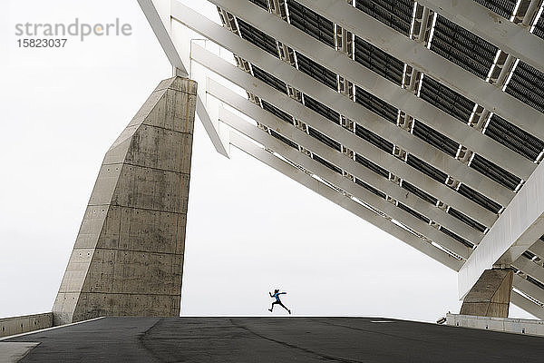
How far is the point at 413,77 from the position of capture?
69.4 ft

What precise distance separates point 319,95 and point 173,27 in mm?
5169

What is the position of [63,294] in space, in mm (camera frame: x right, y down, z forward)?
(-5965, 3236, 21172)

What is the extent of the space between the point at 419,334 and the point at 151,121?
13.4 metres

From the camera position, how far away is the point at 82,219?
72.5 feet

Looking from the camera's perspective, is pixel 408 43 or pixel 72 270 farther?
pixel 72 270

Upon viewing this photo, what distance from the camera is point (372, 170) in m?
33.0

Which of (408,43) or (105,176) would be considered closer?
(408,43)

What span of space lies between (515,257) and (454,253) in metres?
11.9

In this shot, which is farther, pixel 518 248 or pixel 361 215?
pixel 361 215

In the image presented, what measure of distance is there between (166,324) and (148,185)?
8.67 meters

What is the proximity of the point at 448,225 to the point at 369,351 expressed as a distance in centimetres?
2472

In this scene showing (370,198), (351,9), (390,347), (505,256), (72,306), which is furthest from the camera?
(370,198)

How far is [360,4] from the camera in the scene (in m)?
18.6

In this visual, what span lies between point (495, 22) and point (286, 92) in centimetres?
1389

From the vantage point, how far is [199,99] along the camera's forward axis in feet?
92.7

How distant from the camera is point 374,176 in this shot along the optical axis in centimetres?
3247

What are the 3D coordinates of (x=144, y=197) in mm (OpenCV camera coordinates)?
(-3843, 479, 22281)

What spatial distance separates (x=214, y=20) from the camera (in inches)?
1021

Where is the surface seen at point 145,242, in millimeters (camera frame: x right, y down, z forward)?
(-3784, 1831, 22094)

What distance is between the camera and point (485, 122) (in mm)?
21609

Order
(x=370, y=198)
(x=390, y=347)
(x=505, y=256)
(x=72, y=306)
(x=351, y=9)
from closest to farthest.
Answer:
1. (x=390, y=347)
2. (x=351, y=9)
3. (x=72, y=306)
4. (x=505, y=256)
5. (x=370, y=198)

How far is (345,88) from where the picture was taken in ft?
80.3
